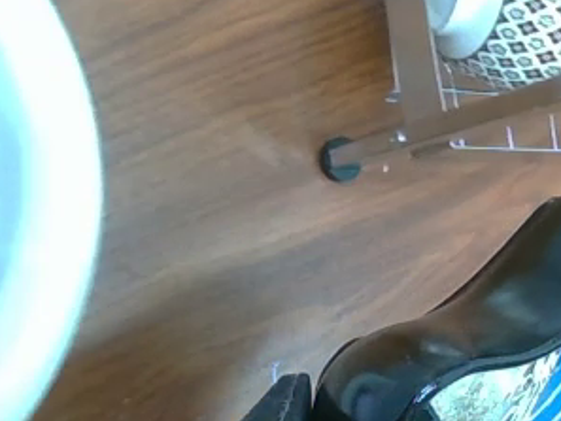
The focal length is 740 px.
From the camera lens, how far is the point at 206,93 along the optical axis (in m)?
0.363

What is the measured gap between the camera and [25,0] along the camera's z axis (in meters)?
0.183

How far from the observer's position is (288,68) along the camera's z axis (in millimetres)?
387

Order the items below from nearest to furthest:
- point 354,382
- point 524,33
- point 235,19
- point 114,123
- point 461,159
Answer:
point 354,382 → point 524,33 → point 114,123 → point 235,19 → point 461,159

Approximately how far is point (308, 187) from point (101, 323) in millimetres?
124

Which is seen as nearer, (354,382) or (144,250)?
(354,382)

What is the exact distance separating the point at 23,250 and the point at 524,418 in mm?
119

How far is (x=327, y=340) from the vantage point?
0.383 metres

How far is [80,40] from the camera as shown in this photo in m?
0.337

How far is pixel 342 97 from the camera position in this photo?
0.403 m

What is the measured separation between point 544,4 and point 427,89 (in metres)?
0.063

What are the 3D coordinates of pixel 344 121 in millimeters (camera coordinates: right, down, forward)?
(35, -48, 401)

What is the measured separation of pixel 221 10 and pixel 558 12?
0.159 m

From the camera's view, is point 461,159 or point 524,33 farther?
point 461,159

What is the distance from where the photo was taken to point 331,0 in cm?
40.4

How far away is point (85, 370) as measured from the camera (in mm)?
323

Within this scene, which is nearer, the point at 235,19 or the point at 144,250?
the point at 144,250

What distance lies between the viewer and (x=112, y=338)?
0.330m

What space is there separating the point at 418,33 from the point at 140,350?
19.3 cm

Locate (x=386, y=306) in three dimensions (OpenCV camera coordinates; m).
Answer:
(0.059, 0.053, 0.404)

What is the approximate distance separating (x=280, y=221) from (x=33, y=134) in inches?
8.12

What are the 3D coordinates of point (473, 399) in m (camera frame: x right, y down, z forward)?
(0.037, 0.037, 0.138)

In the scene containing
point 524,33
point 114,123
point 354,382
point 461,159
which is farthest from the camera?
point 461,159
